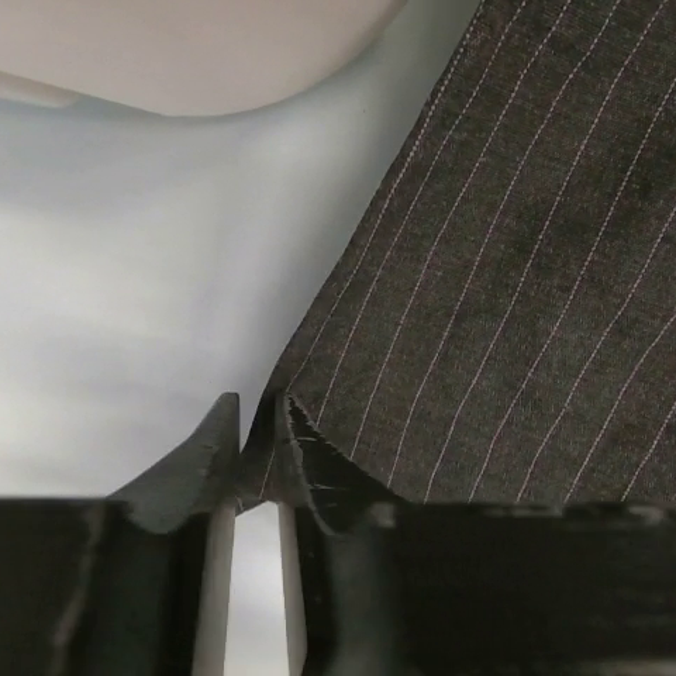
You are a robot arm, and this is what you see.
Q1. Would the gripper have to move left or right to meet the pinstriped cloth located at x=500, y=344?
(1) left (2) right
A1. 2

